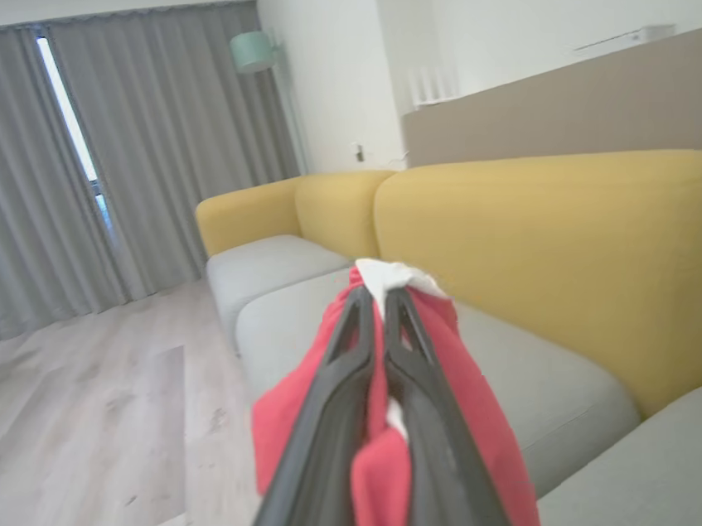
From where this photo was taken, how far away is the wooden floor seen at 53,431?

About 1.62m from the camera.

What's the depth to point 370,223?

Looks like 1.69m.

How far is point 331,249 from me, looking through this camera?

Maybe 2.19m.

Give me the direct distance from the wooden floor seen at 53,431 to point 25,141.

Somewhere around 2.28m.

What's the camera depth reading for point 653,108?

Depth: 0.83m.

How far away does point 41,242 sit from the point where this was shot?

The depth is 3.05m.

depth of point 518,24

That's 1.41m.

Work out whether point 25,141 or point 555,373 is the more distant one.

Point 25,141 is the farther one.

